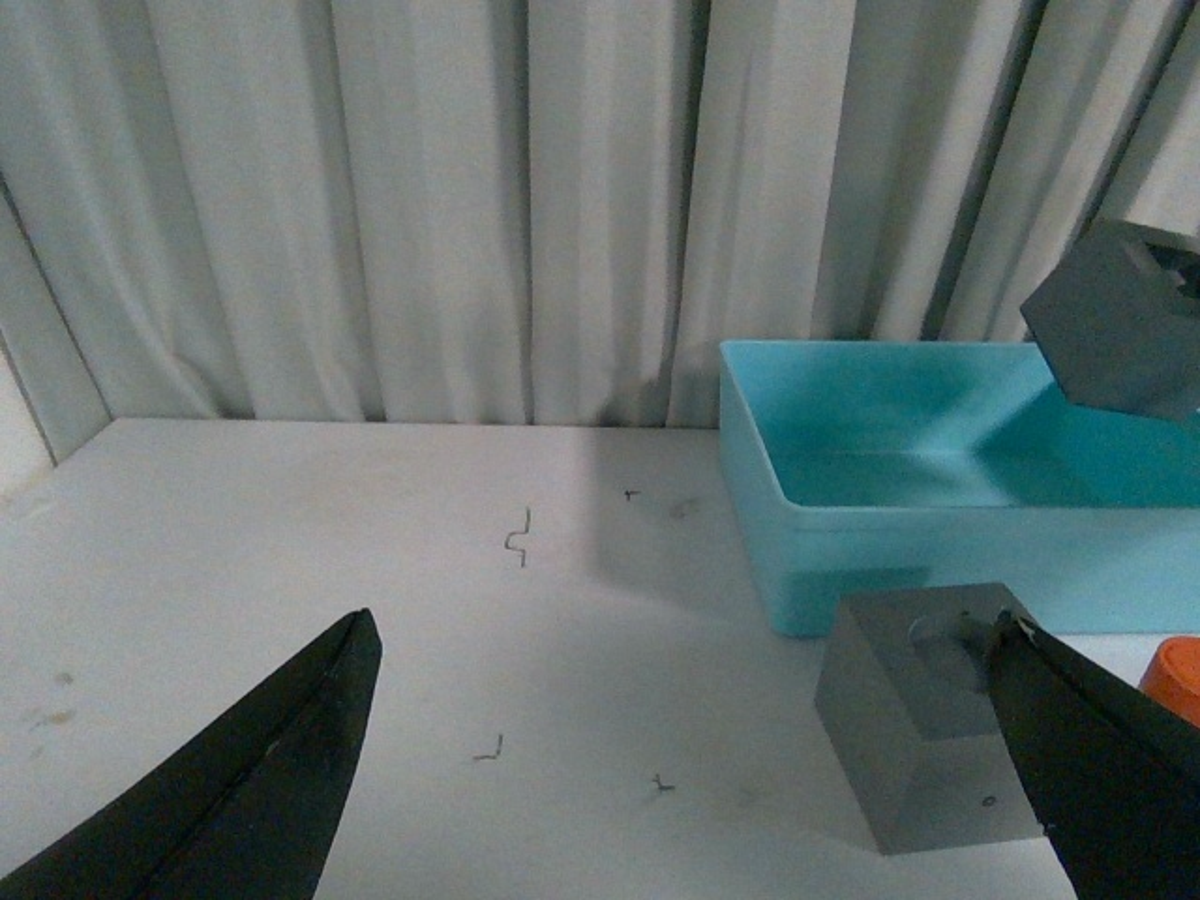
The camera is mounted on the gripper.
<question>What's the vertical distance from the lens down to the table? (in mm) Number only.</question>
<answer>334</answer>
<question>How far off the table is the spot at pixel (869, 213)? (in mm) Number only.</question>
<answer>191</answer>
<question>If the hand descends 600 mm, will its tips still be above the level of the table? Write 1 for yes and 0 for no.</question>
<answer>0</answer>
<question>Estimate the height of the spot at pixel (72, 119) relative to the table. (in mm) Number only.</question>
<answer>255</answer>
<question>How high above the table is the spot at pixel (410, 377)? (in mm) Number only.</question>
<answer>52</answer>
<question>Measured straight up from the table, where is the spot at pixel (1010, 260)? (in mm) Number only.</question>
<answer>162</answer>
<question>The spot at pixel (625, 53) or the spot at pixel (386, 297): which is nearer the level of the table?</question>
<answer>spot at pixel (386, 297)</answer>
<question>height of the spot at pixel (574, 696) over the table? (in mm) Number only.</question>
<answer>0</answer>
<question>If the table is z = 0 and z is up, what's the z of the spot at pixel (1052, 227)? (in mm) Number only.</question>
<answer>188</answer>
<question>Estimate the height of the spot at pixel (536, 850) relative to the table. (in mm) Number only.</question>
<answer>0</answer>
